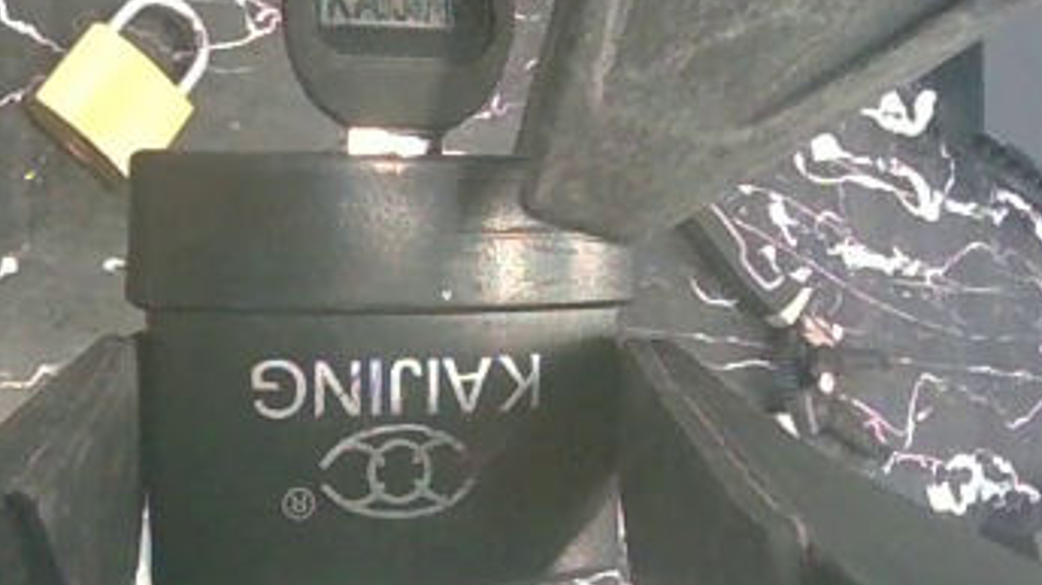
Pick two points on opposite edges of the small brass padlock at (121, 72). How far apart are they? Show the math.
Real size: about 3.5 cm
Endpoints: (83, 39), (181, 126)
Apparent size = sqrt((181 - 83)^2 + (126 - 39)^2) = 131 px
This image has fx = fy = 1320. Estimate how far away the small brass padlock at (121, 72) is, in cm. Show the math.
Distance from the camera = focal length * real size / apparent size = 1320 * 3.5 / 131 = 35.3 cm
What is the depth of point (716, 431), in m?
0.109
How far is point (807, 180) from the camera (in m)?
0.550
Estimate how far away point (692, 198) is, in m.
0.131
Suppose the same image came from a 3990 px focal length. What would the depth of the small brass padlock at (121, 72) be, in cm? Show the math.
Distance from the camera = focal length * real size / apparent size = 3990 * 3.5 / 131 = 106.6 cm
